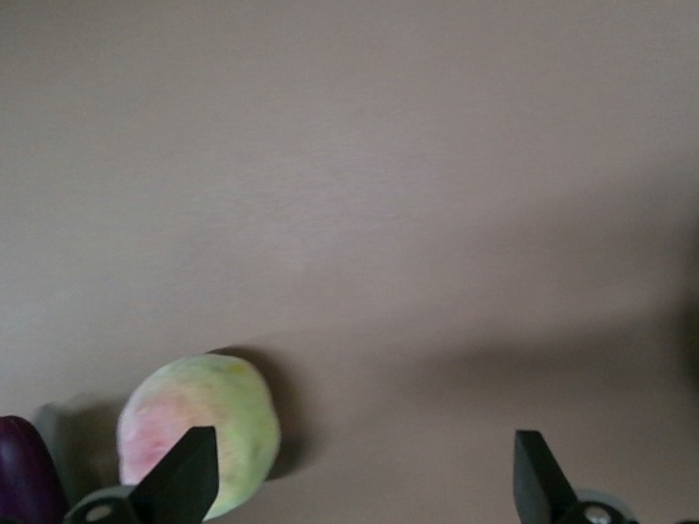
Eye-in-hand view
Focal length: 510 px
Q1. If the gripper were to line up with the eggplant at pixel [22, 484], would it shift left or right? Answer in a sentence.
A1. The eggplant at pixel [22, 484] is positioned to the gripper's left.

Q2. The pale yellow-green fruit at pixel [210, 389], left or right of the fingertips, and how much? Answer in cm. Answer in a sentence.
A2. Centering the tool tip on the pale yellow-green fruit at pixel [210, 389] calls for a sideways translation of 8.2 cm to the left.

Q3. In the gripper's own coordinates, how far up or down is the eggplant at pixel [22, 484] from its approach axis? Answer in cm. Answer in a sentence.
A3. The gripper's vertical error to the eggplant at pixel [22, 484], expressed in its own frame, is 7.8 cm down.

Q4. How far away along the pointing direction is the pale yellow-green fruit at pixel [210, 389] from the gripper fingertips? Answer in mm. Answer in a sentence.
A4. Projected onto the approach axis, the distance from the fingertips to the pale yellow-green fruit at pixel [210, 389] comes to 79 mm.

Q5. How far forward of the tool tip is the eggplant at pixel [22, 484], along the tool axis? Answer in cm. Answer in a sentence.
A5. Along the gripper's pointing direction, the eggplant at pixel [22, 484] lies ahead of the fingertips by 10.6 cm.

